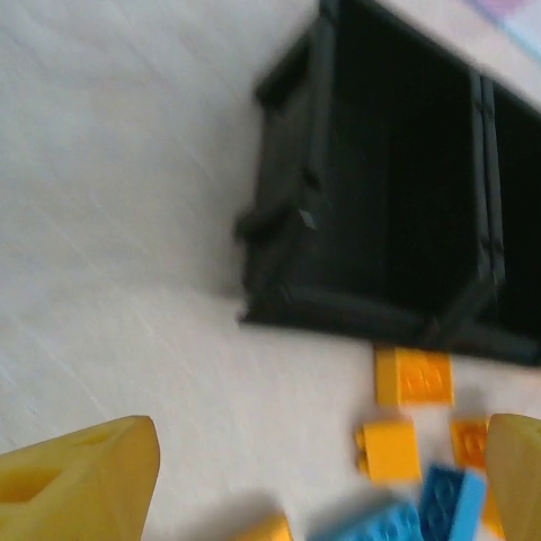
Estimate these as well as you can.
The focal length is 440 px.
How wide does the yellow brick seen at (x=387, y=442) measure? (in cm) About 3.2 cm
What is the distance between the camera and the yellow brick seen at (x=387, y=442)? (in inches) About 9.9 in
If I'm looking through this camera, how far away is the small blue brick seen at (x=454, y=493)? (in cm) About 26.7 cm
